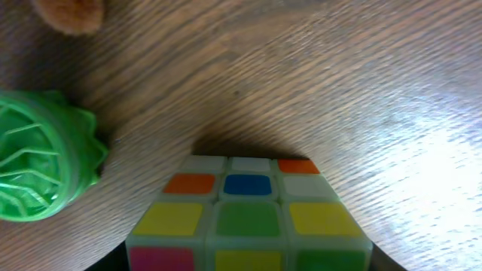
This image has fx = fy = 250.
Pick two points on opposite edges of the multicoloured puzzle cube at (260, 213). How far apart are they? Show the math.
Physical size ≈ 5.6 cm
Opposite edges: (145, 213), (349, 213)
Size in pixels = 349 - 145 = 204 px
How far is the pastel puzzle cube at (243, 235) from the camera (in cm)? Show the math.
Physical size ≈ 1.9 cm
Opposite edges: (208, 235), (285, 235)
Size in pixels = 285 - 208 = 77 px
Depth = focal length * physical size / size in pixels = 250 * 1.9 / 77 = 6.2 cm
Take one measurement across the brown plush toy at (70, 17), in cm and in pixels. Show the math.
Physical size ≈ 2.5 cm
Opposite edges: (42, 17), (102, 17)
Size in pixels = 102 - 42 = 60 px
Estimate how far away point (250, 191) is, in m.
0.079
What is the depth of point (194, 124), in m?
0.107
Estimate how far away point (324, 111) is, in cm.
10.2
